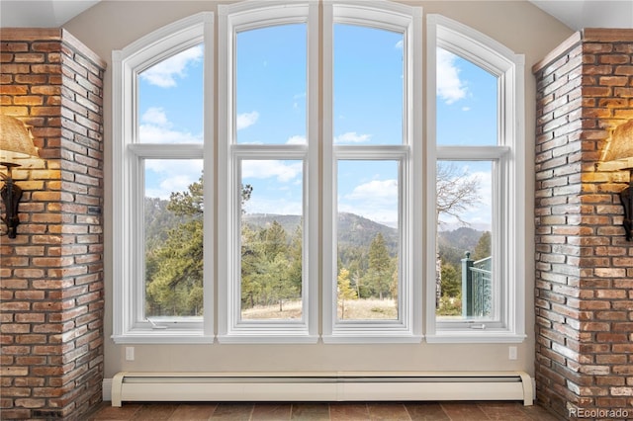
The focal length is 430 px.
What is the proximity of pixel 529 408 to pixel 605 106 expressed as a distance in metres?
2.11

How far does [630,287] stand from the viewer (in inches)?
105

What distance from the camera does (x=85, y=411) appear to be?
2906 mm

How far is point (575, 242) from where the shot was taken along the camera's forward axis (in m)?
2.71

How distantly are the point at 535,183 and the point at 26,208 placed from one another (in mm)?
3505

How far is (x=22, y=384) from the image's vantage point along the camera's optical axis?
105 inches

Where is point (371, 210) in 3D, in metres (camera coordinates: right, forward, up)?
(0.42, 3.29, 0.00)

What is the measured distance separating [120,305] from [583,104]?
3.44 metres

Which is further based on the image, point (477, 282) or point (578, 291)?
point (477, 282)

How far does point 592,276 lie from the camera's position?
2662 mm

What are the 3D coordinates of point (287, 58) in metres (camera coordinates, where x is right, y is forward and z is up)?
(-0.23, 3.30, 1.18)

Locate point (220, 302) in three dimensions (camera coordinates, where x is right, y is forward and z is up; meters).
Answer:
(-0.71, 3.13, -0.68)

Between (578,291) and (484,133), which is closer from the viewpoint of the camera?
(578,291)

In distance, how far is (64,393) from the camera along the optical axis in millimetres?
2670

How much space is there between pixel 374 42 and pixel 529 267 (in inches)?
82.0

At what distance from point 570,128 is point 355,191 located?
4.91 ft

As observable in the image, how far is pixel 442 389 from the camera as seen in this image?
10.1 ft

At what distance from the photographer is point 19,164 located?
2.61m

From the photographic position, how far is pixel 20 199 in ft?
8.70

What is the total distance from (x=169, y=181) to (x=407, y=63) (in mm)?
2044

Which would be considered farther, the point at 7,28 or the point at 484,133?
the point at 484,133
